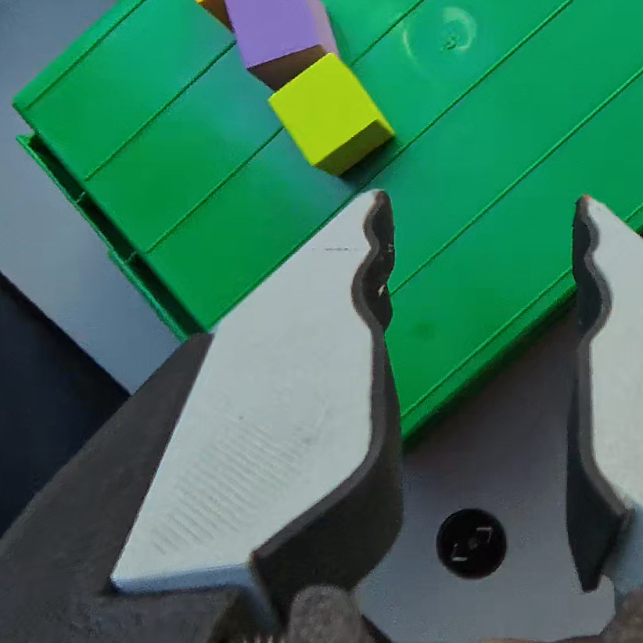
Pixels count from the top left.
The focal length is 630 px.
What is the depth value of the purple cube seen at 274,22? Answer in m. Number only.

0.198

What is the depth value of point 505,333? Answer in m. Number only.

0.209

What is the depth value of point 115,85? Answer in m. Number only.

0.245

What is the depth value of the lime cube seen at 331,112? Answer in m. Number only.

0.194

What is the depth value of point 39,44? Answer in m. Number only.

0.371

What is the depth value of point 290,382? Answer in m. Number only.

0.090

